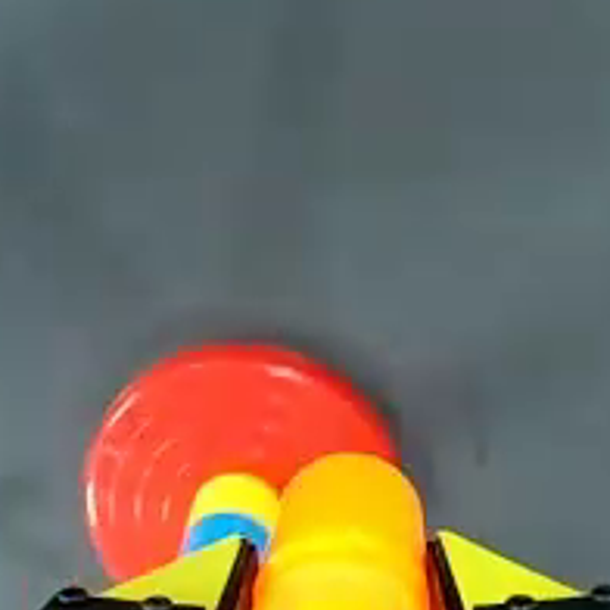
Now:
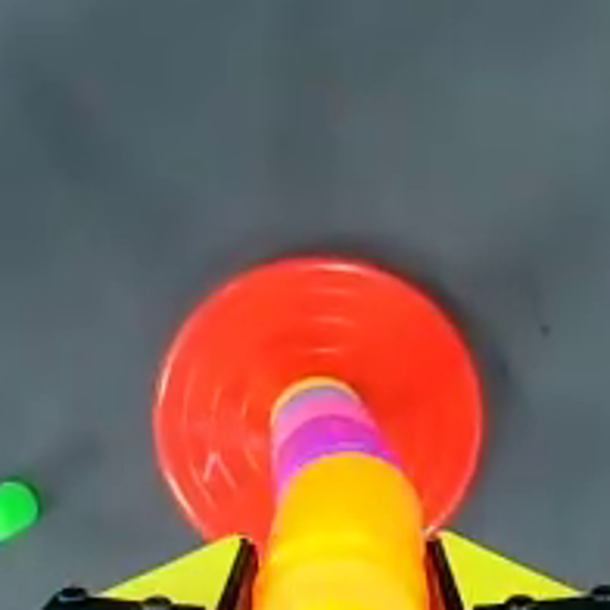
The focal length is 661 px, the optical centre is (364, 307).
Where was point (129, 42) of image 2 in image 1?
[101, 70]
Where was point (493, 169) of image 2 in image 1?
[464, 283]
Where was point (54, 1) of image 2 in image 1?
[30, 5]
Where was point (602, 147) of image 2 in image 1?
[588, 274]
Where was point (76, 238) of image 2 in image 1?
[27, 282]
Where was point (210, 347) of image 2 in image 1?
[144, 428]
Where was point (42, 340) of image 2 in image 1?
out of view
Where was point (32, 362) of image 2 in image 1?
out of view
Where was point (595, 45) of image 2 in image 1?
out of view
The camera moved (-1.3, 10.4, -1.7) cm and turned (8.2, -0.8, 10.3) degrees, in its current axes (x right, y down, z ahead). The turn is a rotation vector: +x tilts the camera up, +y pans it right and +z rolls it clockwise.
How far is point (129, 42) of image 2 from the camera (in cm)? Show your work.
Same point in image 1: (101, 70)
Lens distortion: too large to triangulate
Depth by eye ≈ 35.3 cm
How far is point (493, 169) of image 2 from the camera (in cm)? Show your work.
Same point in image 1: (464, 283)
Lens distortion: small
Without the rotation = (464, 283) rotated by (-8.2, 0.8, -10.3) degrees = (476, 359)
Shift in y = 359 − 169 = 190 px
Pixels from centre = 359 − 307 = 52 px
Depth = (focal length × move down − pixels from centre × move ahead) ÷ shift = (661 × 10.4 − 52 × (-1.7)) ÷ 190 = (6874.4 − (-88.4)) ÷ 190 = 6962.8 ÷ 190 = 36.6 cm
